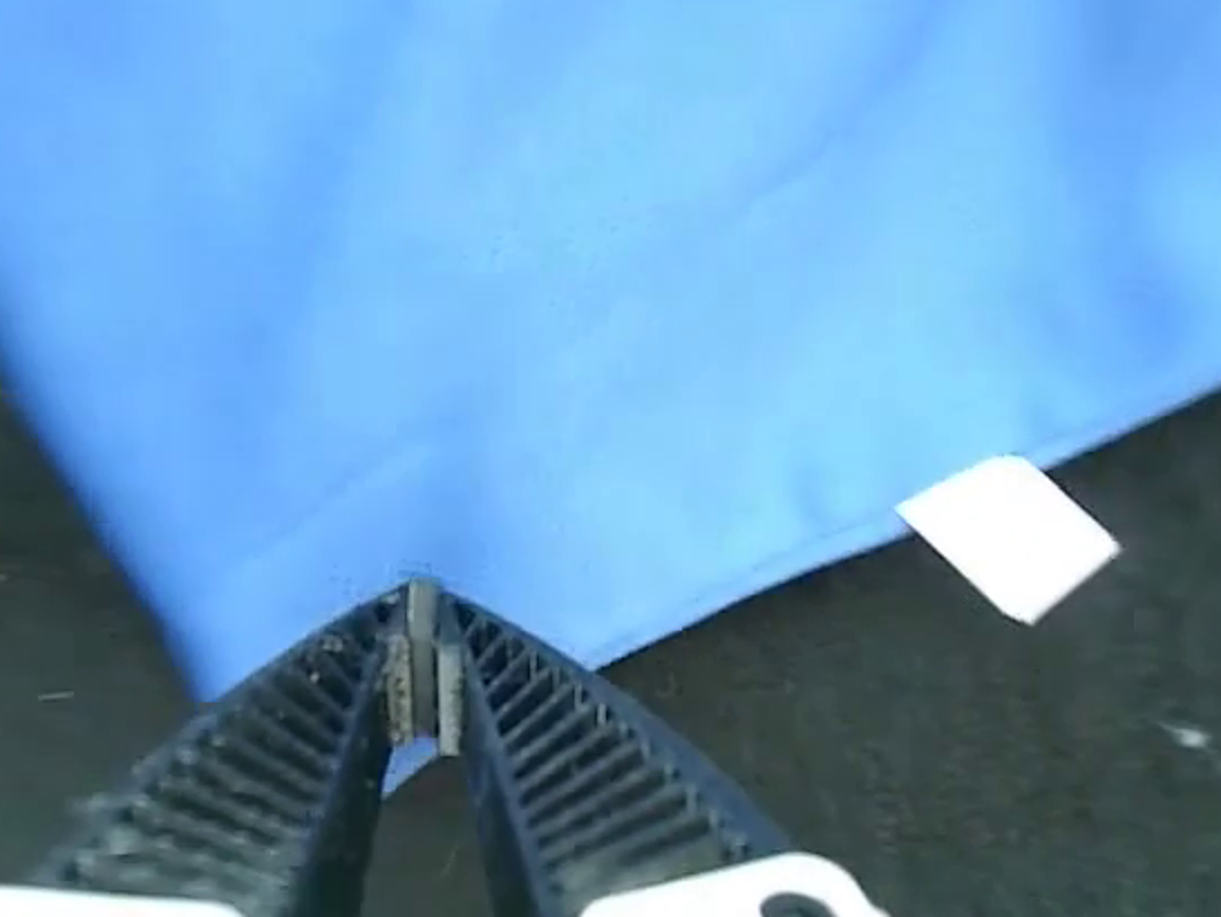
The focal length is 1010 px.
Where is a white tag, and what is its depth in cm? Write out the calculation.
Location: (1009, 537)
Opposite edges: (965, 576), (1052, 483)
Apparent size = sqrt((1052 - 965)**2 + (576 - 483)**2) = 127 px
Actual size ~ 1.7 cm
Depth = focal length * actual size / apparent size = 1010 * 1.7 / 127 = 13.5 cm
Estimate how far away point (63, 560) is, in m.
0.154
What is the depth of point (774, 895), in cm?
7.6
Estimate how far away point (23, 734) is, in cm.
16.0
